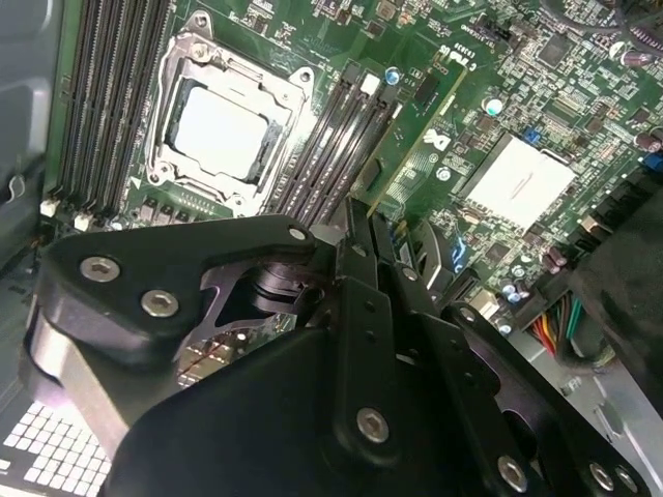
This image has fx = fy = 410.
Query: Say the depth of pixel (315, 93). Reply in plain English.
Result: The z-distance from the camera to pixel (315, 93) is 0.213 metres.
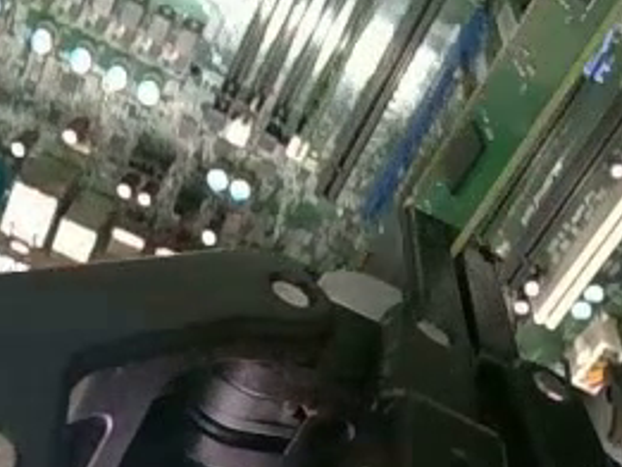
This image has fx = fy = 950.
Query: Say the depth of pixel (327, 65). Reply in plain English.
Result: The z-distance from the camera to pixel (327, 65) is 0.349 metres.
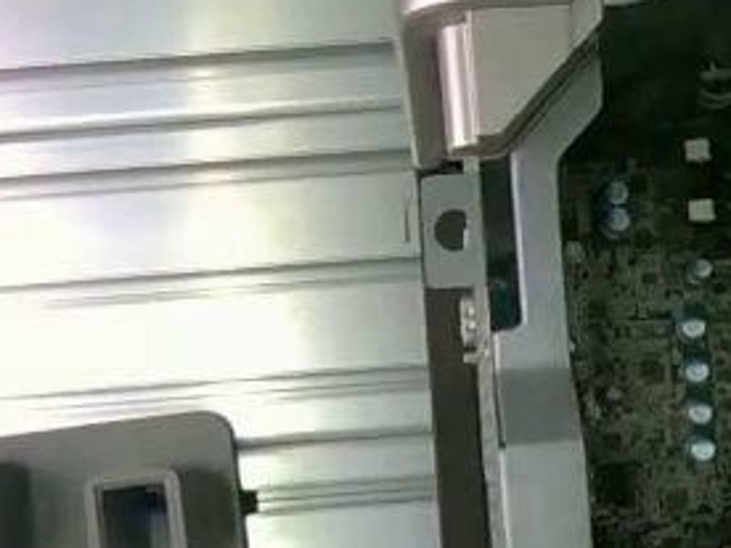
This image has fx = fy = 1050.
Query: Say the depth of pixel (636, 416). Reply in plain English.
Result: The z-distance from the camera to pixel (636, 416) is 0.347 metres.
